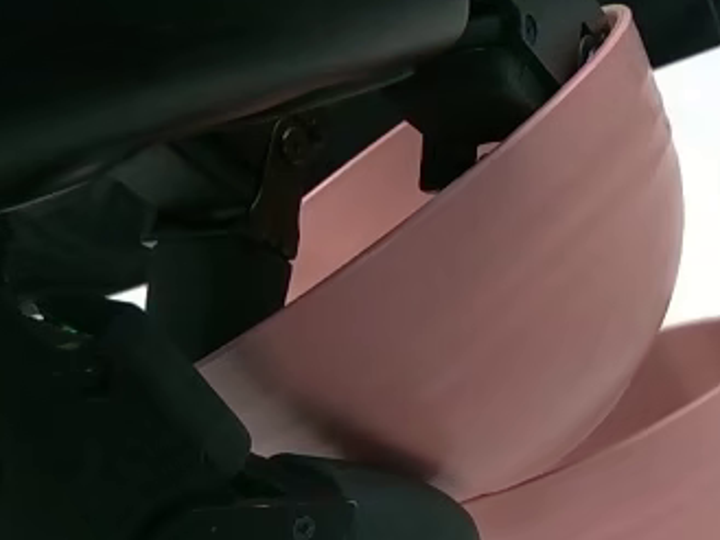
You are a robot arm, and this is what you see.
camera range to the spot at pixel (x=250, y=215): 13.7 centimeters
depth order the spot at pixel (x=600, y=285) vs the spot at pixel (x=285, y=503) - farther: the spot at pixel (x=600, y=285)
estimated depth of the spot at pixel (x=217, y=171): 13.6 centimeters
point-to-point distance the spot at pixel (x=217, y=171)–the spot at pixel (x=250, y=215): 0.8 centimeters
